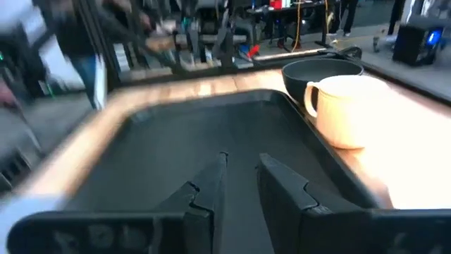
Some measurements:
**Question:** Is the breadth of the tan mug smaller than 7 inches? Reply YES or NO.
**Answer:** YES

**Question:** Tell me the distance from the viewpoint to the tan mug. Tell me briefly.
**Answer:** Along the camera's viewing axis, the tan mug is 12.1 inches out.

